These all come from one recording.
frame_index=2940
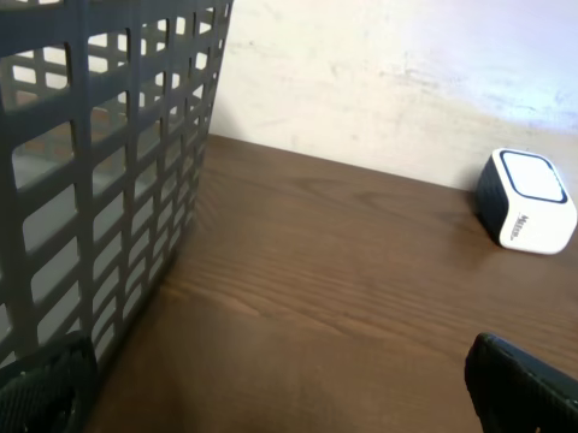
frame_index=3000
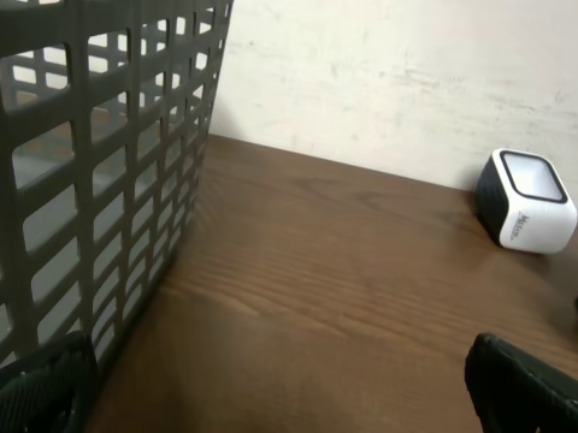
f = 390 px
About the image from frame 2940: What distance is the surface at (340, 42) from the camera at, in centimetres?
53.5 centimeters or so.

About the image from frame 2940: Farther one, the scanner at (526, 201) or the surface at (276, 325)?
The more distant is the scanner at (526, 201).

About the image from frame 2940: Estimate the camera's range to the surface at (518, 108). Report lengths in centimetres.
It's 54.2 centimeters away.

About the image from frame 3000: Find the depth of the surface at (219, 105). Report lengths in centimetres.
Roughly 60.9 centimeters.

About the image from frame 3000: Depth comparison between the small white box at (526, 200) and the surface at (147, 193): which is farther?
Looks like the small white box at (526, 200).

